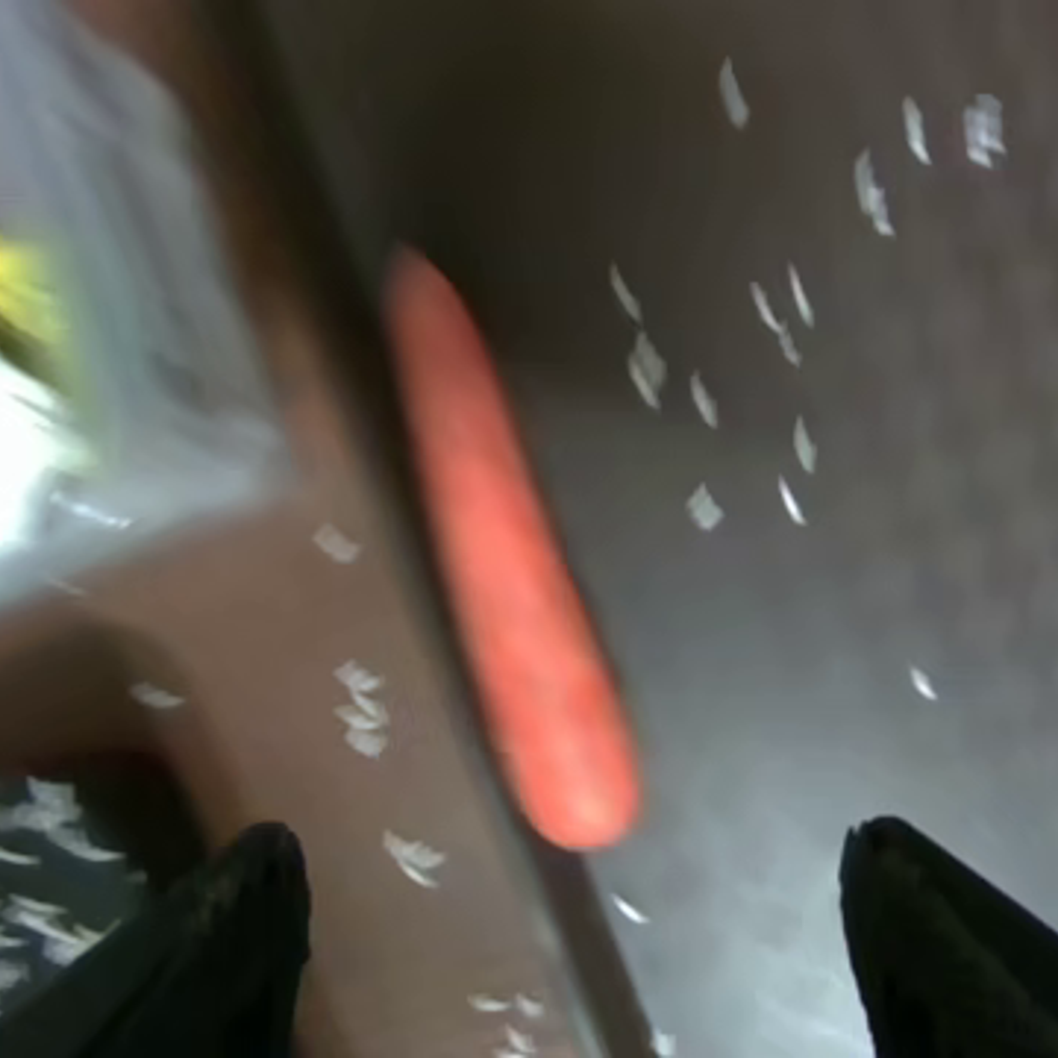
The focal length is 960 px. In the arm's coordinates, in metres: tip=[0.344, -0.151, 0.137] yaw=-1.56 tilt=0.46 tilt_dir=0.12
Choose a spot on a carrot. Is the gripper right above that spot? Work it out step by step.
Carrot: at (545, 680)
Spot straight below the gripper: (598, 688)
Gap right in the image ~ -0.012 m
Gap up in the image ~ 0.002 m
Image right, in the arm's axes = (cos(yaw), sin(yaw)) = (cos(-1.56), sin(-1.56)) = (0.011, -1.000)
Image up, in the arm's axes = (-sin(yaw), cos(yaw)) = (1.000, 0.011)
Move = gap right * image right + gap up * image up = -0.012 * (0.011, -1.000) + 0.002 * (1.000, 0.011) = (0.002, 0.012) m
New position = tip + move = (0.344, -0.151) + (0.002, 0.012) = (0.346, -0.139) m
Distance to move = sqrt(0.002**2 + 0.012**2) = 0.012 m
Lined up (within 0.02 m)? 0.012 < 0.02, so yes
